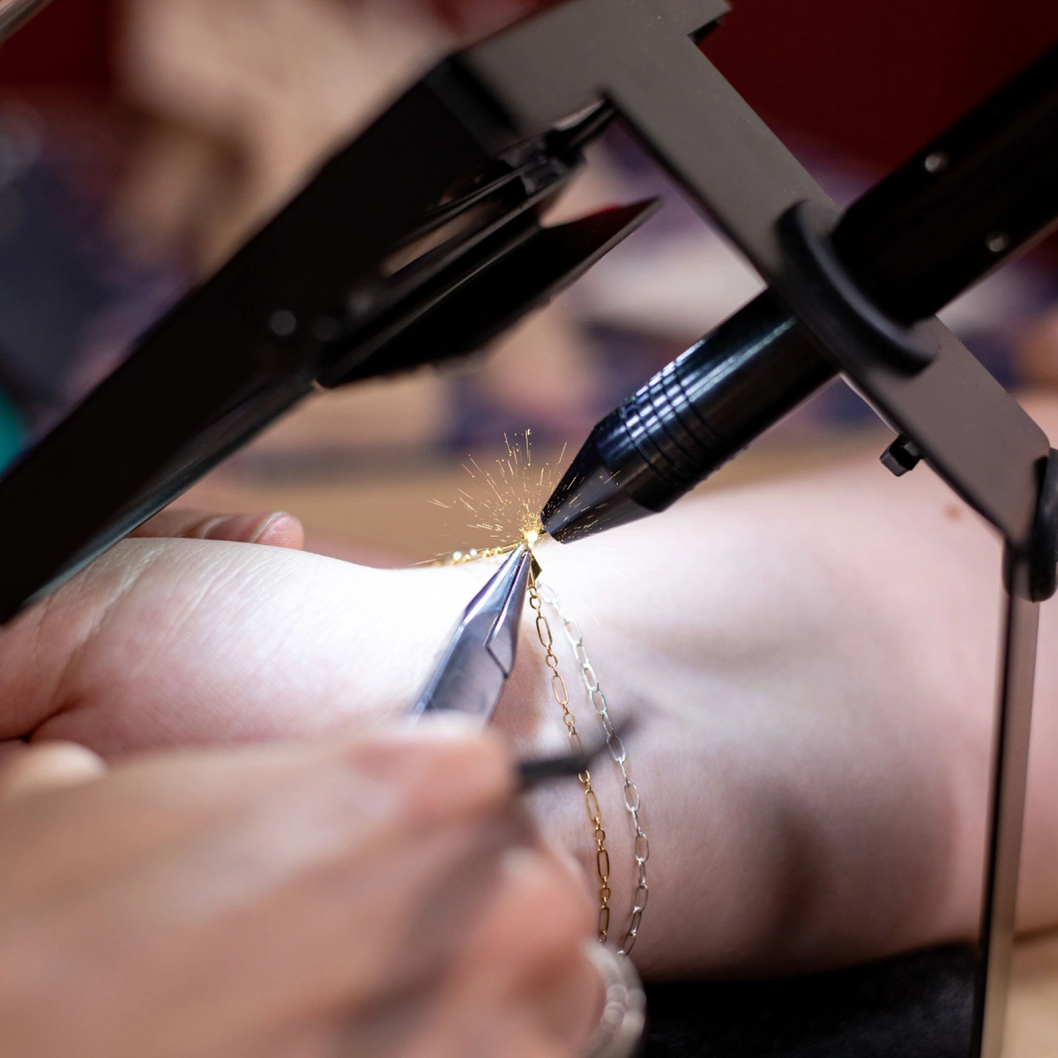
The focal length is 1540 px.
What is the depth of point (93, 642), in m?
0.231
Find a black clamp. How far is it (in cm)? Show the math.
Pixel: (842, 297)
Opposite edges: (778, 221), (908, 374)
Apparent size = √((908 − 778)² + (374 − 221)²) = 201 px
Actual size ≈ 2.4 cm
Depth = focal length × actual size ÷ apparent size = 1540 × 2.4 ÷ 201 = 18.4 cm
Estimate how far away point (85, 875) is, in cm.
17.2
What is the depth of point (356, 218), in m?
0.171
